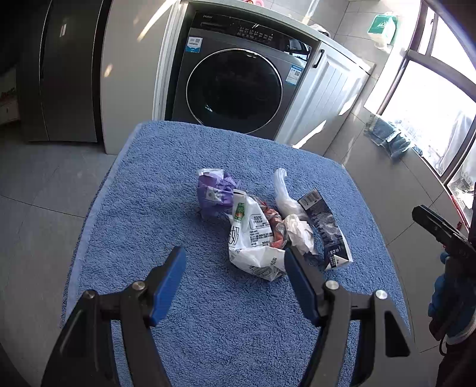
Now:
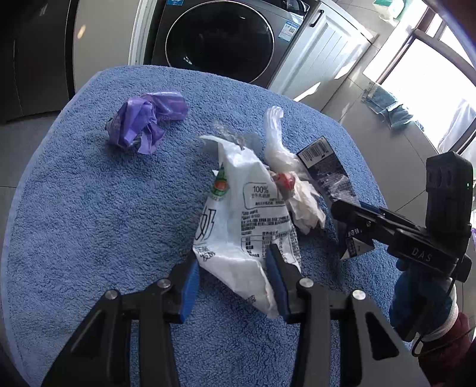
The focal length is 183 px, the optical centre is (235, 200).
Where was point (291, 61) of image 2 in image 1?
[299, 103]
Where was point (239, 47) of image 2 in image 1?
[252, 93]
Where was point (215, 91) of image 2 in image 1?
[237, 149]
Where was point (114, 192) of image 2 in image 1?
[177, 229]
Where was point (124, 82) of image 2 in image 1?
[165, 139]
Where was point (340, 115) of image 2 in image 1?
[346, 148]
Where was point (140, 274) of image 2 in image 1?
[197, 280]
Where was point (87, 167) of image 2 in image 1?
[152, 210]
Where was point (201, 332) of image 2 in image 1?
[234, 315]
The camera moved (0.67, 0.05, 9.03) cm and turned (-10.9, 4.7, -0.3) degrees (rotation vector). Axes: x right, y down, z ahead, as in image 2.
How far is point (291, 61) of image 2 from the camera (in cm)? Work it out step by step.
In image 1: (299, 103)
Lens distortion: too large to triangulate
Depth ≈ 68.9 cm
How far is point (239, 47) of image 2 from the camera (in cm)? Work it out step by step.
In image 1: (252, 93)
Lens distortion: too large to triangulate
Depth ≈ 58.5 cm
